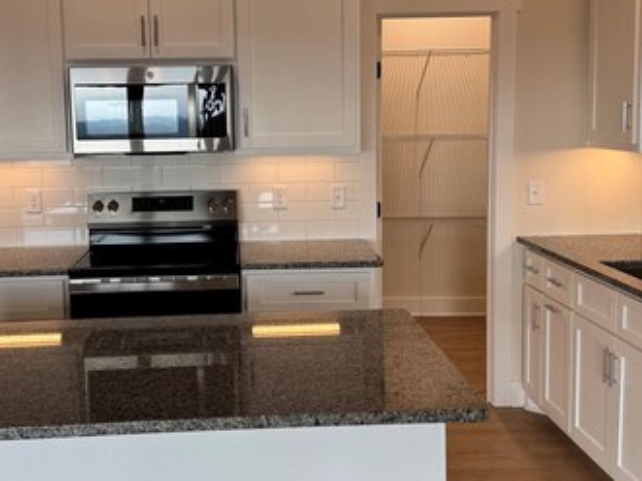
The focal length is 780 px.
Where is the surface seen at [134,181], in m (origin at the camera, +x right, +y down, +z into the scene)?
(-0.91, -0.29, 3.71)

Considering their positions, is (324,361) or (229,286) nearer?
(324,361)

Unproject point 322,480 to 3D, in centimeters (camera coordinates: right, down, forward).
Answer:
(0, 52, 172)

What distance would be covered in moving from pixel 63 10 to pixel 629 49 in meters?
2.45

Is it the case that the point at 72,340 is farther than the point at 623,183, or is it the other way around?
the point at 623,183

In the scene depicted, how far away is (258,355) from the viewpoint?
191 cm

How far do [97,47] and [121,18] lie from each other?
164mm

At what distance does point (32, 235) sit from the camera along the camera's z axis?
12.2 feet

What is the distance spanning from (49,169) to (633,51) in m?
2.69

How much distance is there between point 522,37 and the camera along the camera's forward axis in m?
3.81

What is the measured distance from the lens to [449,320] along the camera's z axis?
19.3 feet

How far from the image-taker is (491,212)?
393 centimetres

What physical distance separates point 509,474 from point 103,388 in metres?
2.19

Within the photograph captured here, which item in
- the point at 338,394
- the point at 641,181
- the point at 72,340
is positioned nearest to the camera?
the point at 338,394

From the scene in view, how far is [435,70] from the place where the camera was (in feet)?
18.7

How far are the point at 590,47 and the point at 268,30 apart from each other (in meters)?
1.56

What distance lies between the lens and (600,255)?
3.43 metres

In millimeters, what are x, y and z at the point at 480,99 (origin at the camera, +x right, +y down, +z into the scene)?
(1151, -1031, 5753)

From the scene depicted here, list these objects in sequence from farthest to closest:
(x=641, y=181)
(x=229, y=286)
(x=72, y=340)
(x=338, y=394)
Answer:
(x=641, y=181)
(x=229, y=286)
(x=72, y=340)
(x=338, y=394)

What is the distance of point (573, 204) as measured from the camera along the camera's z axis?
396 centimetres

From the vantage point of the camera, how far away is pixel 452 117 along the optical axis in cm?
575

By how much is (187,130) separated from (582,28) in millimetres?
1978
